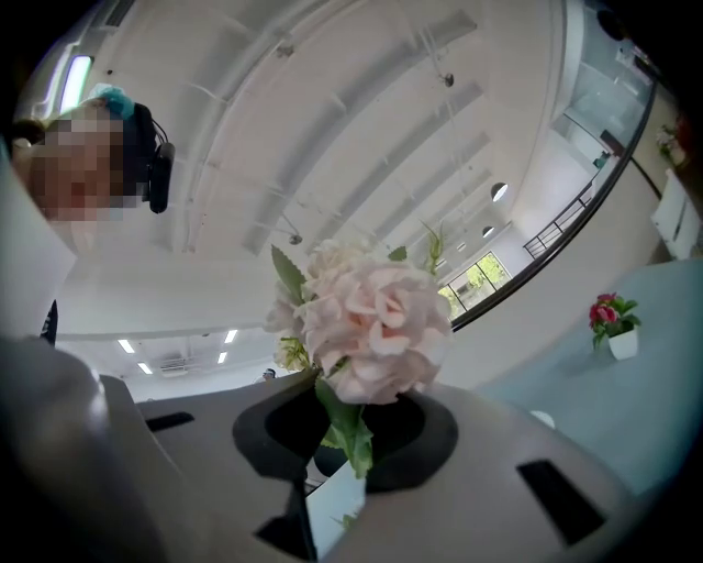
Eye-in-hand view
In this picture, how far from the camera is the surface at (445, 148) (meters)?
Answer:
around 2.89 meters
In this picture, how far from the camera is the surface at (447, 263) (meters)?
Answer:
around 6.02 meters
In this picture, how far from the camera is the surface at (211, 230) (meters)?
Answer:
around 2.10 meters
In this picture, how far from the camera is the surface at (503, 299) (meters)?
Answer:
around 0.46 meters
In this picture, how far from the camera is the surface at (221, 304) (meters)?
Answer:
around 2.21 meters
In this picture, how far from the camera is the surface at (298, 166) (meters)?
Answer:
around 2.14 meters
